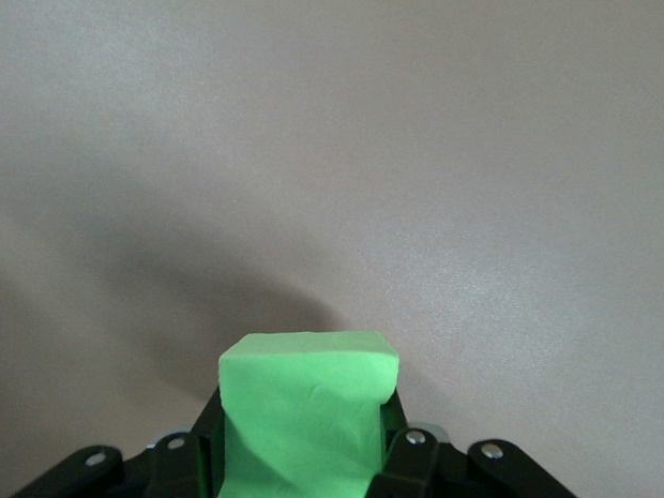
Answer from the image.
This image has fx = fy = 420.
How far does the spot at (620, 286) lie from the point of view of this shot? Measure in inches. 9.4 inches
The spot at (60, 269): more than 20 inches from the lens or not? Write 1 for yes and 0 for no. 0
Compared with the spot at (275, 352), is the spot at (407, 115) closer to the camera? Write 1 for yes and 0 for no. 0
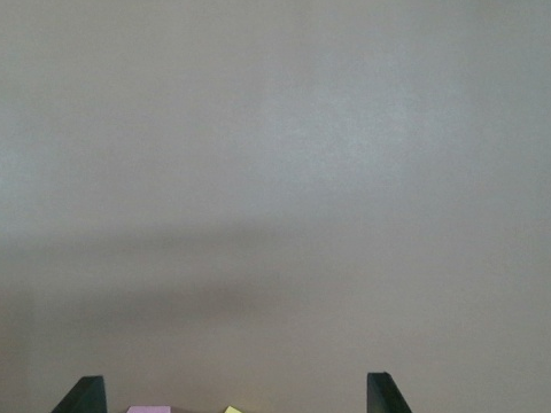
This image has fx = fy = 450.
How far does the spot at (118, 351) lie from the point of view of this shot? Measure in inches. 24.8 inches
The spot at (123, 241): more than 36 inches from the lens or not? Write 1 for yes and 0 for no. 0
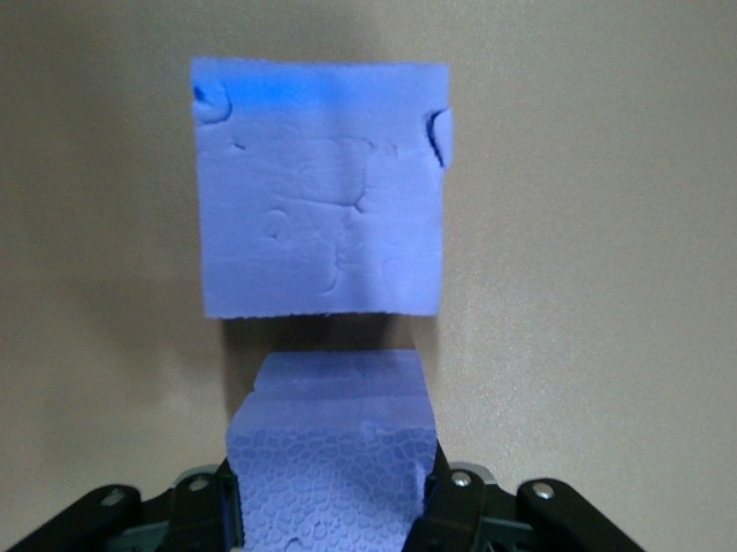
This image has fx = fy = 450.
How far does the spot at (501, 518) lie from the point of view of this shot? Measure in inches. 4.1 inches
The spot at (430, 498): more than 3 inches from the lens or not? Write 1 for yes and 0 for no. 1
